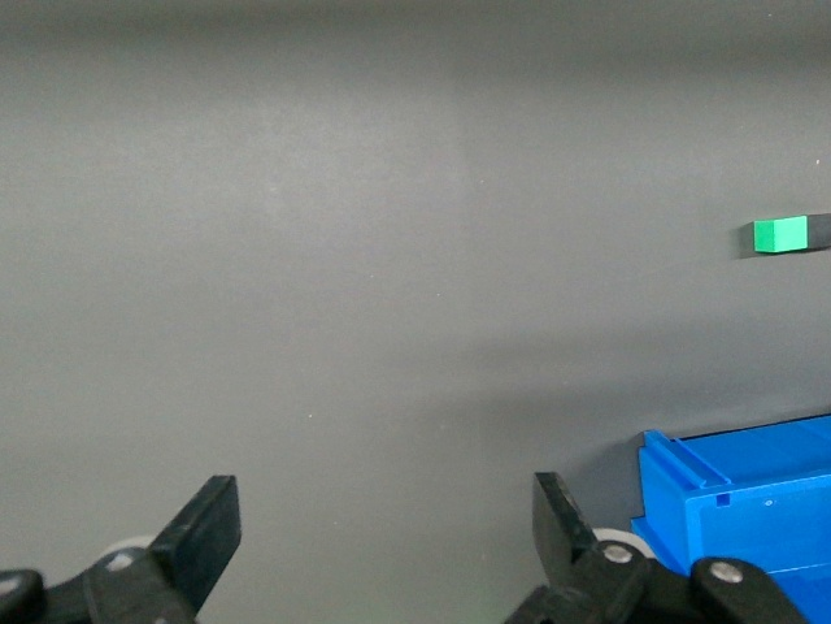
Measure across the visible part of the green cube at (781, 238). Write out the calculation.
True span ~ 3.7 cm
Edges: (781, 219), (781, 252)
Span in the image = 252 - 219 = 33 px
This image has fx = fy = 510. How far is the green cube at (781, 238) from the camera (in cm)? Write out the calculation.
Distance from the camera = focal length * true span / span in the image = 510 * 3.7 / 33 = 57.2 cm
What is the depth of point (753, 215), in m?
0.574
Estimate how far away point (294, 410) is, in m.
0.606
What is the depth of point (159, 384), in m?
0.599
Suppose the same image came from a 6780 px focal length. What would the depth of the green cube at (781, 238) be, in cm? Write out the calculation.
Distance from the camera = focal length * true span / span in the image = 6780 * 3.7 / 33 = 760.2 cm
